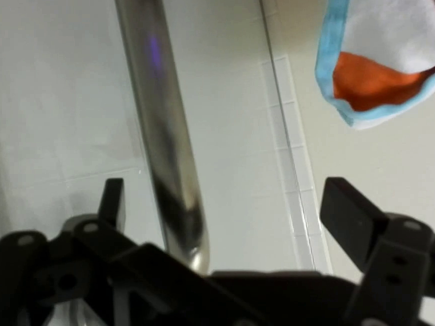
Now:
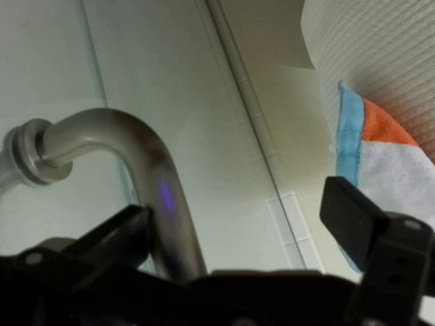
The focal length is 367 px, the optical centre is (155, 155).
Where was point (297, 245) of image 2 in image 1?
[282, 106]
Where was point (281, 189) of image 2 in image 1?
[276, 50]
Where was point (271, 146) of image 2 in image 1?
[273, 4]
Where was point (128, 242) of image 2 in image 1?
on the gripper
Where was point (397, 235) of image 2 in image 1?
on the gripper
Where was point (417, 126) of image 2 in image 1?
out of view
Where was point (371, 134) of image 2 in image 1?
out of view
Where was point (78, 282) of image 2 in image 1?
on the gripper
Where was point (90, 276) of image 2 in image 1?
on the gripper
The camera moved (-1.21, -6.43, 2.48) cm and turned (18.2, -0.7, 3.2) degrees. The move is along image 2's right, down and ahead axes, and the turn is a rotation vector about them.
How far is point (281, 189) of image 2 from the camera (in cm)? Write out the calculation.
Match in image 1: (276, 50)
Lens distortion: small
Without the rotation = (276, 50) rotated by (-18.2, 0.7, -3.2) degrees = (273, 163)
Shift in y = 163 − 189 = -26 px
Pixels from centre = 163 − 155 = 8 px
Depth = (focal length × move down − pixels from centre × move ahead) / shift = (367 × (-6.43) − 8 × 2.48) / (-26) = (-2359.81 − 19.84) / (-26) = -2379.65 / (-26) = 91.5 cm
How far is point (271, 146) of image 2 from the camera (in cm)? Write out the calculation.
Match in image 1: (273, 4)
Lens distortion: small
Without the rotation = (273, 4) rotated by (-18.2, 0.7, -3.2) degrees = (264, 122)
Shift in y = 122 − 146 = -24 px
Pixels from centre = 122 − 155 = -33 px
Depth = (focal length × move down − pixels from centre × move ahead) / shift = (367 × (-6.43) − (-33) × 2.48) / (-24) = (-2359.81 − (-81.84)) / (-24) = -2277.97 / (-24) = 94.9 cm
